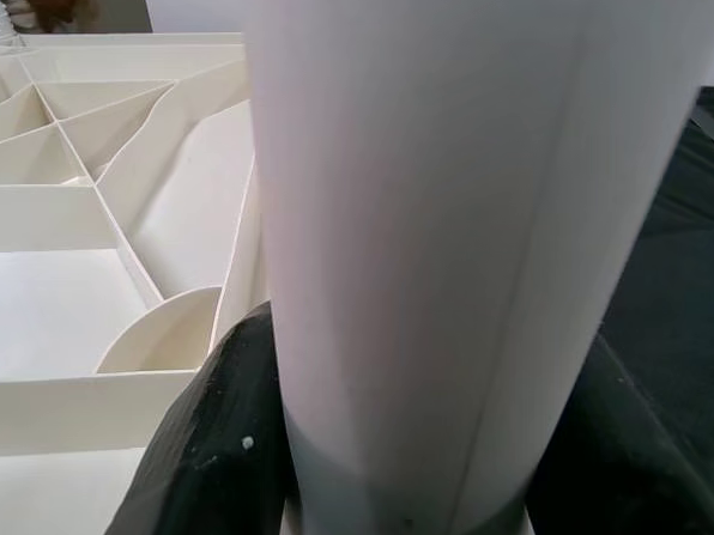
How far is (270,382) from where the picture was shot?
62 mm

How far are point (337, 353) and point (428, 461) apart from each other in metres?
0.016

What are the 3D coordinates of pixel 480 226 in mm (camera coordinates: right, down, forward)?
(12, -4, 48)

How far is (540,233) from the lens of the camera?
0.049m

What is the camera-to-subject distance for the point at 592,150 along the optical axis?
0.045 m

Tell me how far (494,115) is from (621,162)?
0.56 inches

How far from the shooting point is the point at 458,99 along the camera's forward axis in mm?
43

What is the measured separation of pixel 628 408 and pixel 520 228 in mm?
27

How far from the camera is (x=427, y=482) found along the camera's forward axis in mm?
55

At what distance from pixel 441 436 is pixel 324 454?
0.048 ft

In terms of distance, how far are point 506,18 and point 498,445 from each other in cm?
4.3

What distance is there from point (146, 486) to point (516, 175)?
0.172ft

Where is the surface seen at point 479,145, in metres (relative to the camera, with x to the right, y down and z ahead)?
(0.011, -0.011, 0.045)

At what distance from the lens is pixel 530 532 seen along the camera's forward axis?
0.215 feet

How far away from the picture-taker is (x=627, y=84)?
4.3cm

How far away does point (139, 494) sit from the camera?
55mm

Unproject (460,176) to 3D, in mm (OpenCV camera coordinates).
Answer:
(10, -9, 46)

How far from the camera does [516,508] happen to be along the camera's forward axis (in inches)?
2.41
